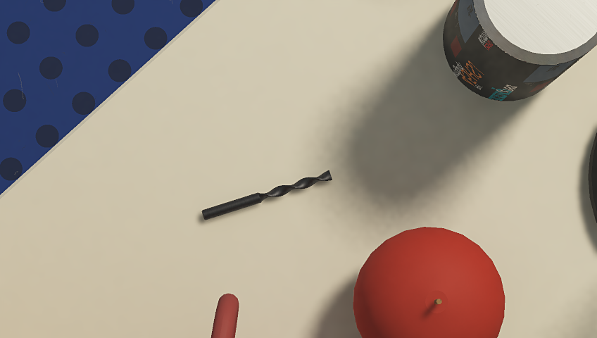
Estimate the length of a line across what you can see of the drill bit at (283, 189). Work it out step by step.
Real span ≈ 6.9 cm
Opposite edges: (203, 215), (330, 175)
Span in pixels = √((330 − 203)² + (215 − 175)²) = 133 px
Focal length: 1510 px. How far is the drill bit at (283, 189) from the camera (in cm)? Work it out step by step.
Distance = focal length × real span ÷ span in pixels = 1510 × 6.9 ÷ 133 = 78.3 cm
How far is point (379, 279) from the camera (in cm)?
72.4
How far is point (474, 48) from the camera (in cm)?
71.4
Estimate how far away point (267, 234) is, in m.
0.783
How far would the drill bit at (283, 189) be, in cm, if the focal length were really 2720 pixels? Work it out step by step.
Distance = focal length × real span ÷ span in pixels = 2720 × 6.9 ÷ 133 = 141.1 cm
